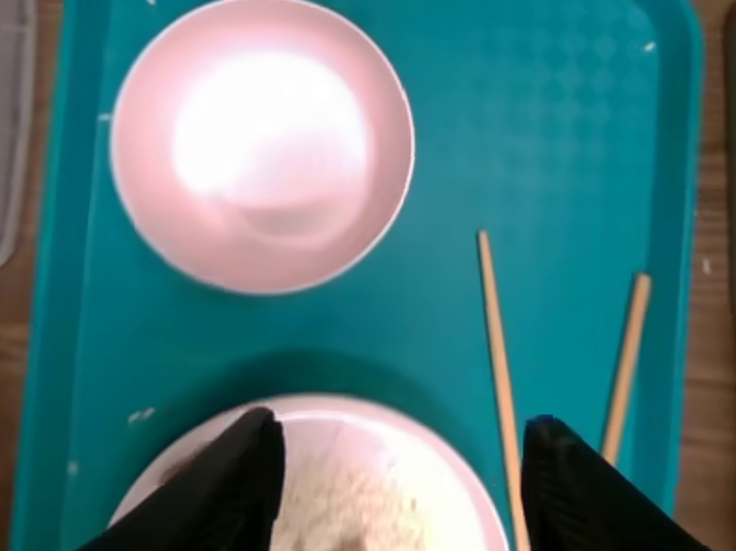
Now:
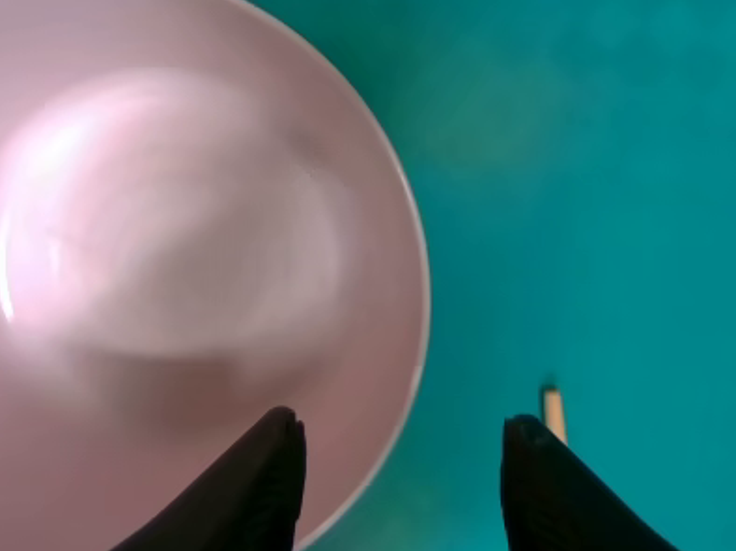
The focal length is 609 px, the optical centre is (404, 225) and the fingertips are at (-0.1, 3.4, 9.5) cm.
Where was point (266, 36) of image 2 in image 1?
[336, 28]
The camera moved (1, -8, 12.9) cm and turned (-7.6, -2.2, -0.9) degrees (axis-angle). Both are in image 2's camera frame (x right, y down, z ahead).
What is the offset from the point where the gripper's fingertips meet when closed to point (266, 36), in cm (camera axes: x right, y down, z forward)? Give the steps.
Same point in image 1: (336, 28)
Lens distortion: small
Corrected for the turn = (336, 28) rotated by (7.6, 2.2, 0.9) degrees = (360, -66)
Parallax in y = -66 - 36 = -102 px
Pixels from centre = -66 - 225 = -291 px
Depth = (focal length * move down - pixels from centre * move ahead) / parallax = (609 * (-8) - (-291) * 12.9) / (-102) = (-4872 - (-3753.9)) / (-102) = -1118.1 / (-102) = 11.0 cm
Right of the camera = (x - centre x) * depth / focal length = (266 - 404) * 11.0 / 609 = -2.5 cm
Down from the camera = (y - centre y) * depth / focal length = (36 - 225) * 11.0 / 609 = -3.4 cm
Offset = (right, down, depth) - fingertips = (-2.5, -3.4, 11.0) - (-0.1, 3.4, 9.5) = (-2.4, -6.8, 1.5) cm
Between the fingers? no
